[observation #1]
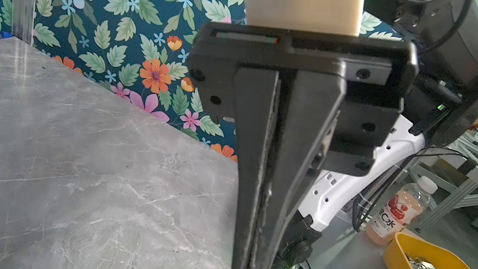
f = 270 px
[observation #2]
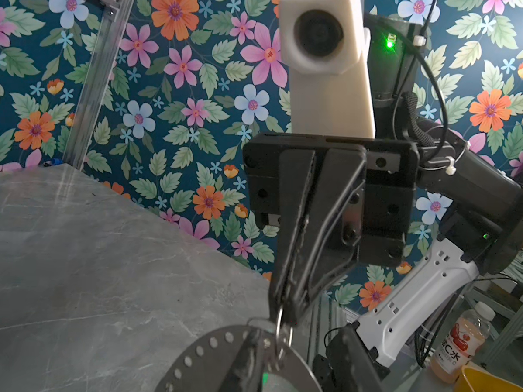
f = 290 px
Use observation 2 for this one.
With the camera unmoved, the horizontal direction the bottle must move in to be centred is left.
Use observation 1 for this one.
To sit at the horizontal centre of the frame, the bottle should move left.
